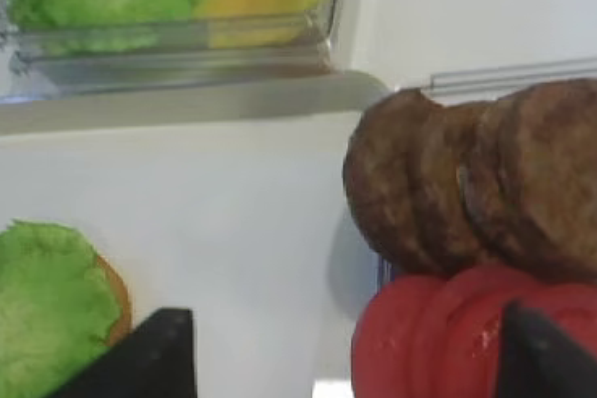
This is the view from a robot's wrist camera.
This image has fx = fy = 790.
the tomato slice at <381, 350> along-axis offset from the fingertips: 15.7 centimeters.
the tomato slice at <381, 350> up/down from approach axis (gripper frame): Down: 9.6 centimeters.
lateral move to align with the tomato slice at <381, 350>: Right: 1.4 centimeters.
